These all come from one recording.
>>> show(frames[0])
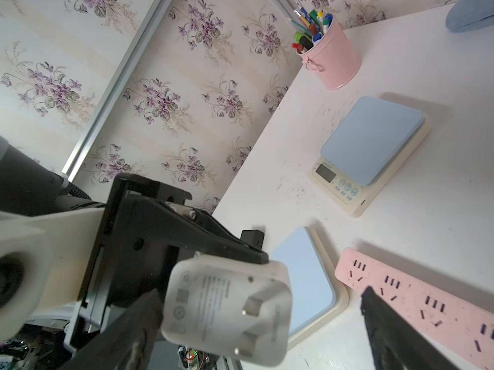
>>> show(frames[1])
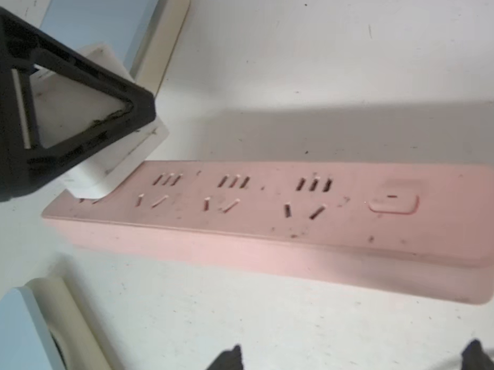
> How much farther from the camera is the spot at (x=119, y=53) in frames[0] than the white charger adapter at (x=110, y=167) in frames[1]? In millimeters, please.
357 mm
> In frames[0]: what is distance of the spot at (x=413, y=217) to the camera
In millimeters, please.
289 mm
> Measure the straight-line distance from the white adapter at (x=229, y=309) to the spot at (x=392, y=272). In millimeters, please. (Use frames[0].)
244 mm
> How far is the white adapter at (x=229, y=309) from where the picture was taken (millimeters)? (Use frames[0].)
101 mm
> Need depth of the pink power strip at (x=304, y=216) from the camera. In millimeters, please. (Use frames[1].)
143 mm
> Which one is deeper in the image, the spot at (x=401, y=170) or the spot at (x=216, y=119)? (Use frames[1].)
the spot at (x=216, y=119)
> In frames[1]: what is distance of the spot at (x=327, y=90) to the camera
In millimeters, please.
244 mm
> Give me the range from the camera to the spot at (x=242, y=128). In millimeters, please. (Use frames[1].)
280 mm
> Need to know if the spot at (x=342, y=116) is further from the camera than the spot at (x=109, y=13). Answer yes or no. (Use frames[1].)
no
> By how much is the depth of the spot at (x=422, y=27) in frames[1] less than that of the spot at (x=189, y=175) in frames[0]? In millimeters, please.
534 mm
